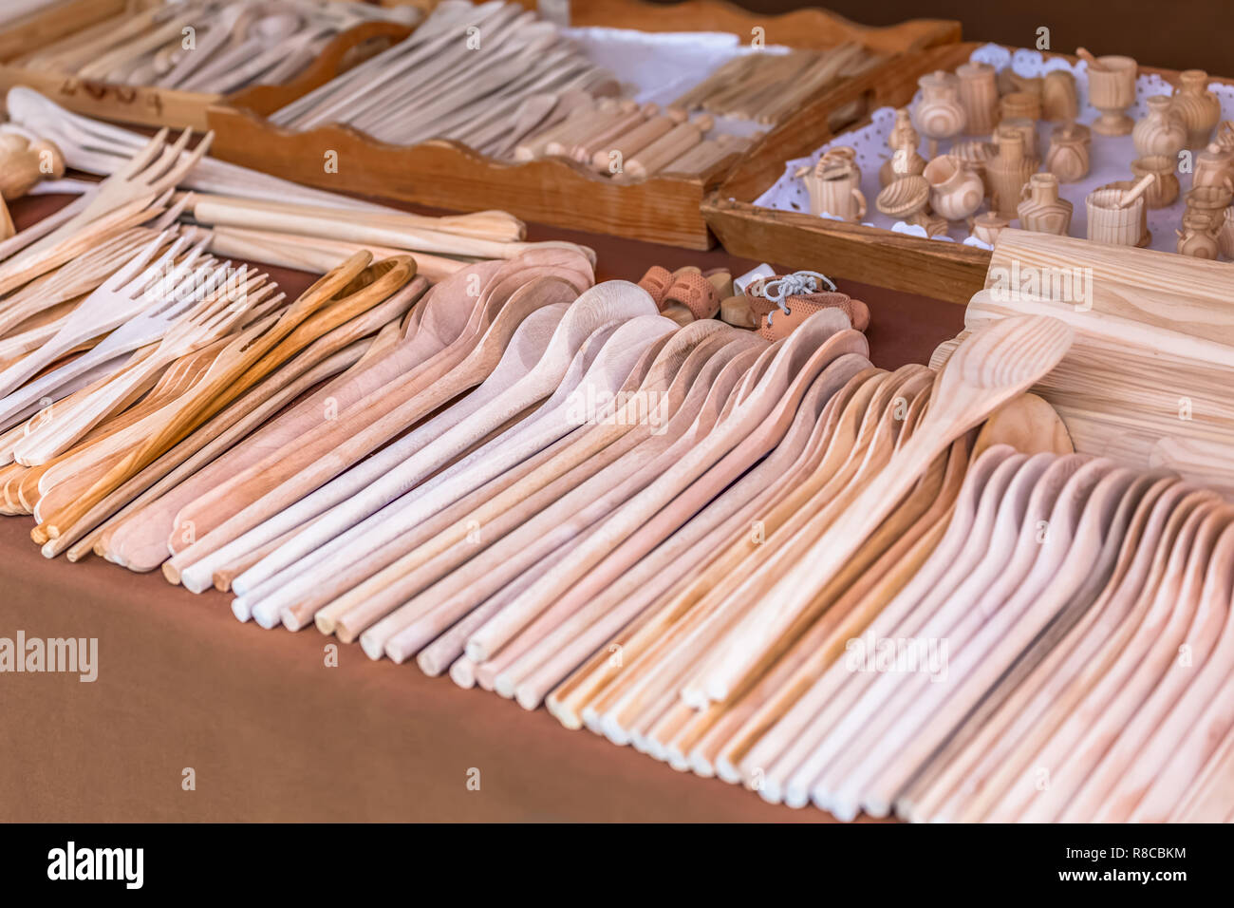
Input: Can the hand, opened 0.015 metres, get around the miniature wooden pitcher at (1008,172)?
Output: no
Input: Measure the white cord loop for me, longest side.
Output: 0.05 metres
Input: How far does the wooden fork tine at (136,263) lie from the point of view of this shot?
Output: 1.42 metres
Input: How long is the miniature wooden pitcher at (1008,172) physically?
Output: 0.06 metres
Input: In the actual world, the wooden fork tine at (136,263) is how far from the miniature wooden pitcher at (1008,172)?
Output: 0.62 metres
